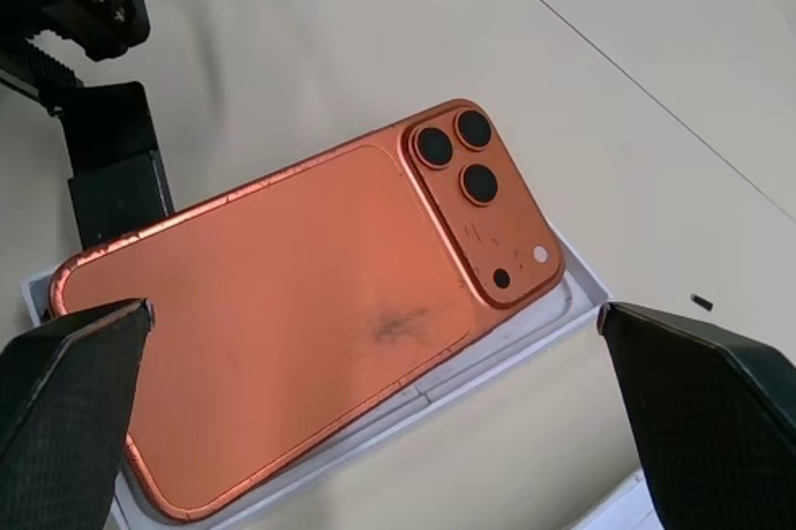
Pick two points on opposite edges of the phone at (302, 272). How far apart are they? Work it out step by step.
Actual size ~ 8.0 cm
Edge pixels: (257, 181), (371, 408)
Apparent size = sqrt((371 - 257)**2 + (408 - 181)**2) = 254 px
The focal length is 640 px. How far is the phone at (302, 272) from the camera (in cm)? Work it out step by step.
Depth = focal length * actual size / apparent size = 640 * 8.0 / 254 = 20.2 cm
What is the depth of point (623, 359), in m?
0.096
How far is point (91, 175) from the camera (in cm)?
19.8
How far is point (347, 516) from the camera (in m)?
0.192
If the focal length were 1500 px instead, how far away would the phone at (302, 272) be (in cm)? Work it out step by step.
Depth = focal length * actual size / apparent size = 1500 * 8.0 / 254 = 47.2 cm
